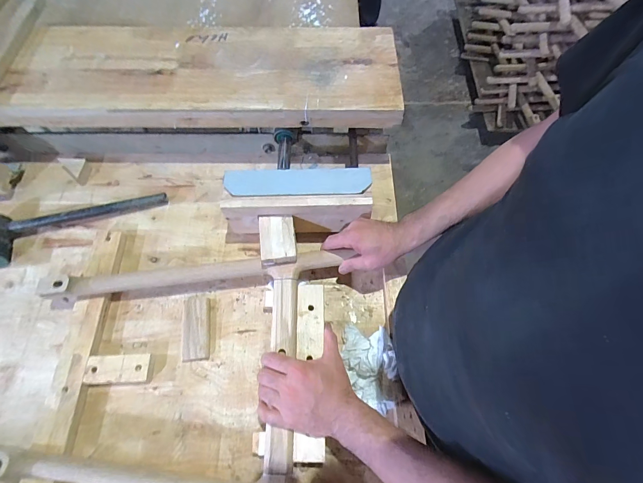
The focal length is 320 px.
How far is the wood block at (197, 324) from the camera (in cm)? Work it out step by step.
Edges: (196, 295), (196, 361)
True size ≈ 11.4 cm
Size in the image = 361 - 295 = 66 px
Distance = focal length · true size / size in the image = 320 · 11.4 / 66 = 55.3 cm
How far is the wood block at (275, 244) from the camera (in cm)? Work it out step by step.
Edges: (277, 216), (277, 265)
True size ≈ 8.3 cm
Size in the image = 265 - 216 = 49 px
Distance = focal length · true size / size in the image = 320 · 8.3 / 49 = 54.2 cm
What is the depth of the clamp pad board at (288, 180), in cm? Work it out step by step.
Edges: (223, 183), (371, 180)
True size ≈ 25.4 cm
Size in the image = √((371 - 223)² + (183 - 180)²) = 148 px
Distance = focal length · true size / size in the image = 320 · 25.4 / 148 = 54.9 cm
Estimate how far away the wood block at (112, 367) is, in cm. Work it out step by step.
Edges: (84, 370), (150, 368)
True size ≈ 10.7 cm
Size in the image = √((150 - 84)² + (370 - 368)²) = 66 px
Distance = focal length · true size / size in the image = 320 · 10.7 / 66 = 51.9 cm
